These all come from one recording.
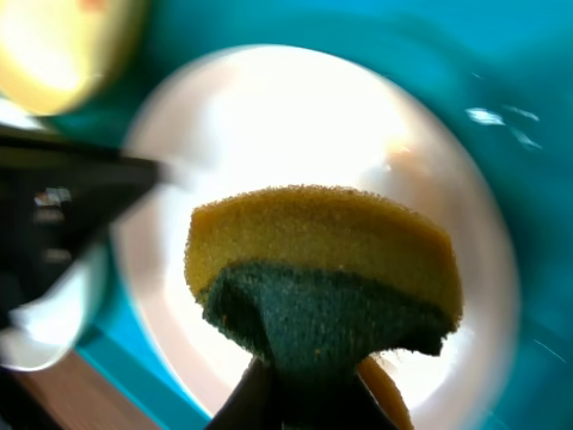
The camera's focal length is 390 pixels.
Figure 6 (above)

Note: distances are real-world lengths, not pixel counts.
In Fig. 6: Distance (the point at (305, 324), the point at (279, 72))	0.13 meters
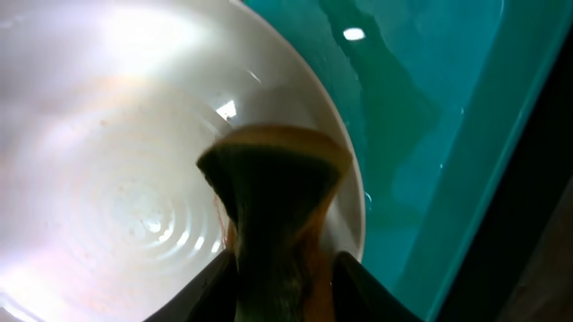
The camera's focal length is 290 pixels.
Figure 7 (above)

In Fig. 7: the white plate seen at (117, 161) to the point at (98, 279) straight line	0.06 meters
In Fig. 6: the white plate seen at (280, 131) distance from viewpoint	0.17 meters
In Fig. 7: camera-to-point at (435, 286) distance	0.14 meters
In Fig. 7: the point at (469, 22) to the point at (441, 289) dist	0.12 meters
